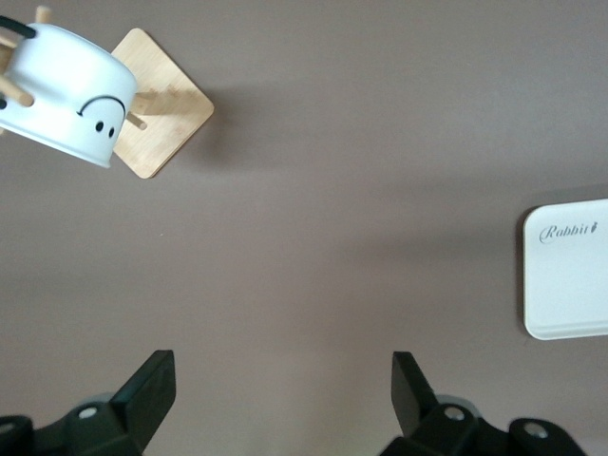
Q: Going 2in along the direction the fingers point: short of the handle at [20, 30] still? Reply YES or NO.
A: YES
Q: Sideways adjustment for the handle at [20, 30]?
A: Left: 198mm
